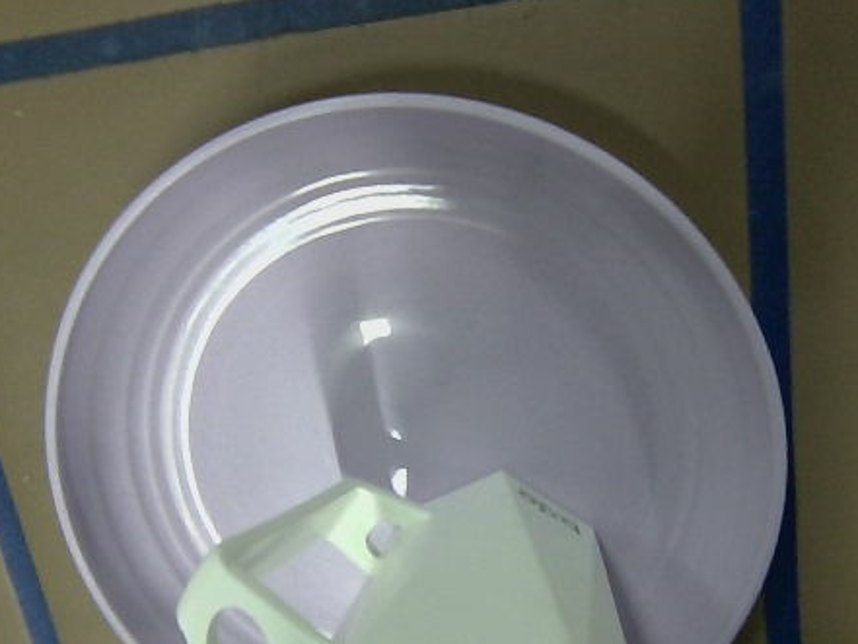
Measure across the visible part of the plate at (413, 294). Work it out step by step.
Actual size ≈ 19.3 cm
Edges: (48, 409), (778, 393)
Apparent size = √((778 − 48)² + (409 − 393)²) = 730 px
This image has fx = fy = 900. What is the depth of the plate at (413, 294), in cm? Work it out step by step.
Depth = focal length × actual size ÷ apparent size = 900 × 19.3 ÷ 730 = 23.8 cm
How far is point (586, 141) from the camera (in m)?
0.23
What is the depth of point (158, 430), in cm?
26.2
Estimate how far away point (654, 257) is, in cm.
22.9
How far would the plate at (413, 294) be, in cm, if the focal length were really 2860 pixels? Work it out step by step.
Depth = focal length × actual size ÷ apparent size = 2860 × 19.3 ÷ 730 = 75.6 cm
